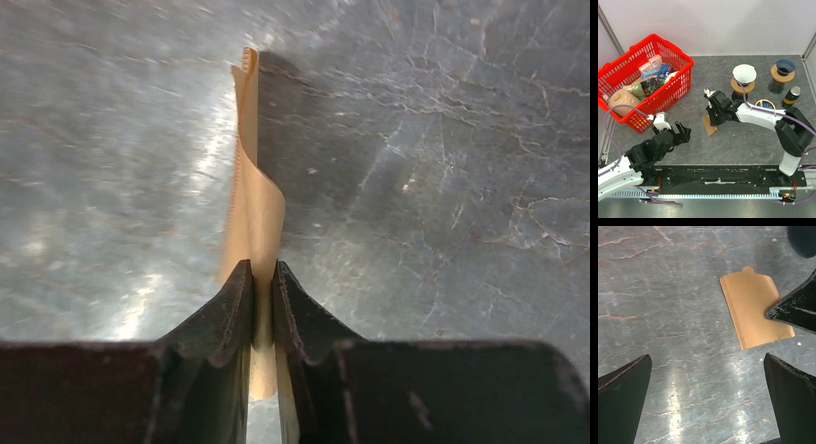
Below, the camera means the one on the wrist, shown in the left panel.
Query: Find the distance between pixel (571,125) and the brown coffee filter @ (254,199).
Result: 12.6 centimeters.
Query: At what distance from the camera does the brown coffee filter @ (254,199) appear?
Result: 11.9 centimeters.
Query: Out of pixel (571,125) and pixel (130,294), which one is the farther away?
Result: Pixel (130,294).
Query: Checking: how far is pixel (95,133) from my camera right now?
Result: 19.4 centimeters.
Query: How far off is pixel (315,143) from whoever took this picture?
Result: 17.6 centimeters.
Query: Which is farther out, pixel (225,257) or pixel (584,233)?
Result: Pixel (225,257).
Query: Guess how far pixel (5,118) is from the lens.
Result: 20.1 centimeters.
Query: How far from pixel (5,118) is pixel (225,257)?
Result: 14.0 centimeters.
